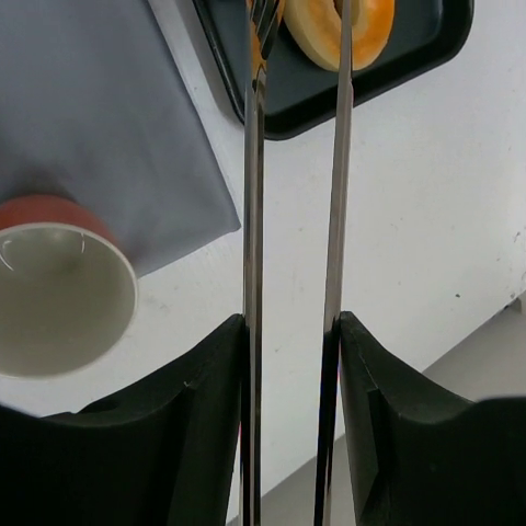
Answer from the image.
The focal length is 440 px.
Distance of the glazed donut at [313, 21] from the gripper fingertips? 23.1 cm
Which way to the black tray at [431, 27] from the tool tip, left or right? Right
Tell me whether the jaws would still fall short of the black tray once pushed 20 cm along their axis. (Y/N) Y
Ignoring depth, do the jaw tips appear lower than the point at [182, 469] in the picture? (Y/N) N
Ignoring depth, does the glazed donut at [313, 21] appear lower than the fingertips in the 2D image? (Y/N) N
